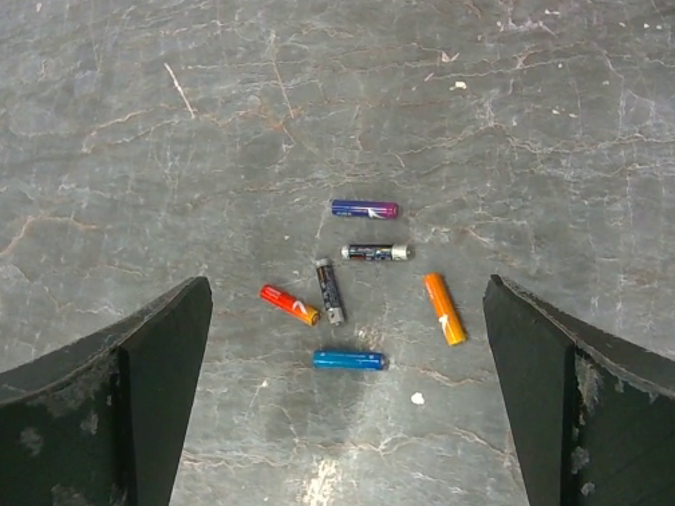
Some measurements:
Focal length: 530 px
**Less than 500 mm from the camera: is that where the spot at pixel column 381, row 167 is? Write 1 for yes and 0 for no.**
1

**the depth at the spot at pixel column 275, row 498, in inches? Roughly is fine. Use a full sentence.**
The camera is separated from the spot at pixel column 275, row 498 by 13 in.

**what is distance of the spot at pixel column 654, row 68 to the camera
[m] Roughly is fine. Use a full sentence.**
In this image, the depth of the spot at pixel column 654, row 68 is roughly 0.30 m.

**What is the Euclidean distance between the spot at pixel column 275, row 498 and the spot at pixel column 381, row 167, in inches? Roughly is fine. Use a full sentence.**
The distance of the spot at pixel column 275, row 498 from the spot at pixel column 381, row 167 is about 8 in.

